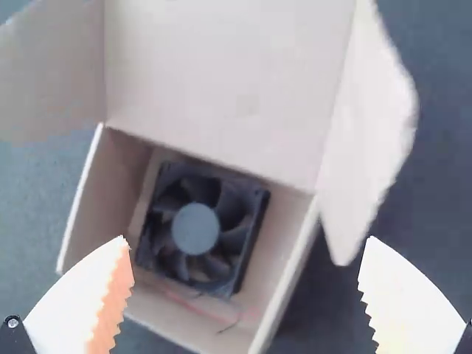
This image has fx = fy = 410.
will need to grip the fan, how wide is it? About 9.7 cm
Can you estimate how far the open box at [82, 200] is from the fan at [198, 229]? About 10.2 cm
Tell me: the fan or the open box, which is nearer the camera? The open box
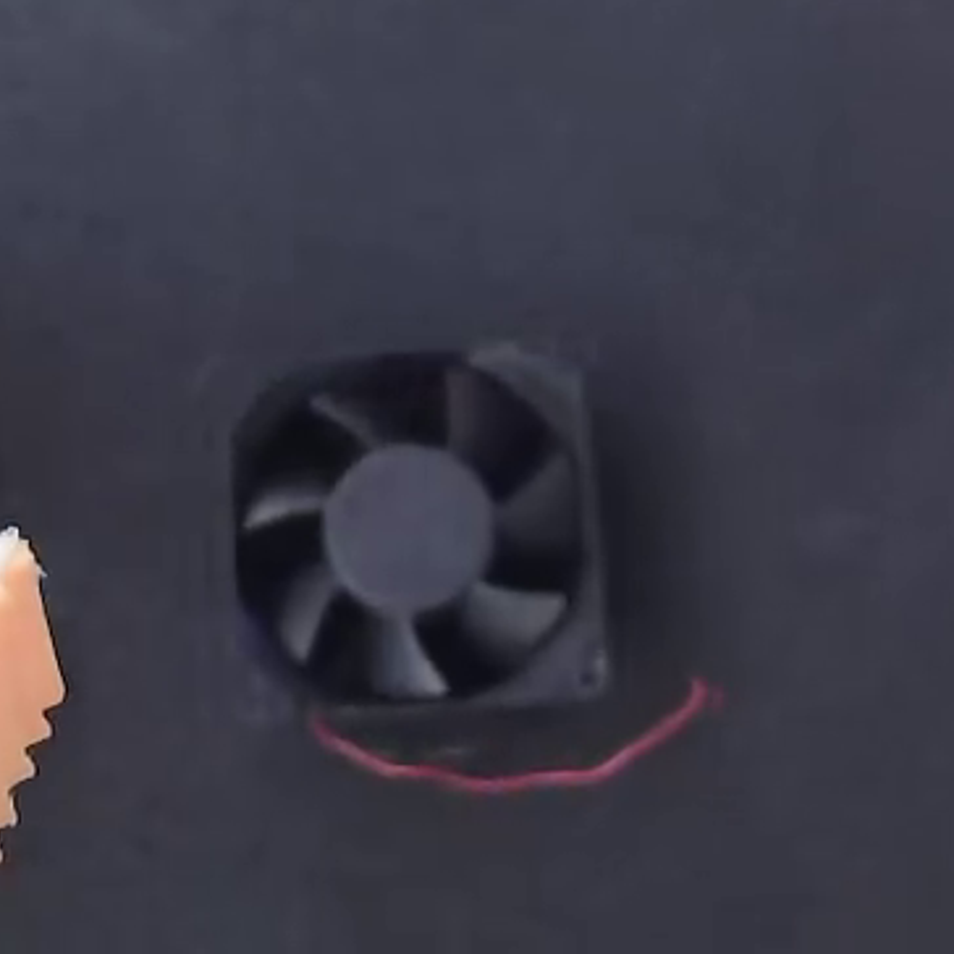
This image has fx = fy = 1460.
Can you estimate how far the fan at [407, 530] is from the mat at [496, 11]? About 17.3 cm
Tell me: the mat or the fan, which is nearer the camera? The fan
